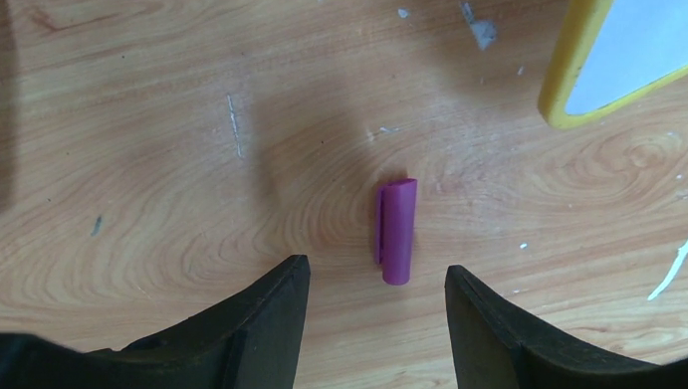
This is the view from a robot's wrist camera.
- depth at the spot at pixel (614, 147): 0.162 m
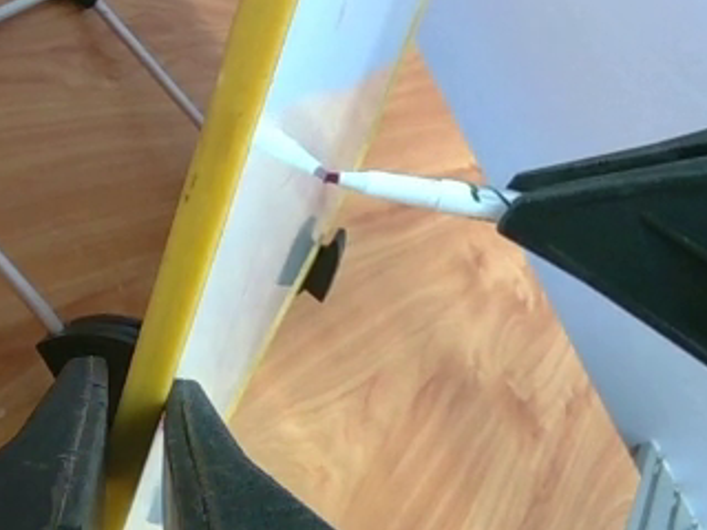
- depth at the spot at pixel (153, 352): 0.124 m
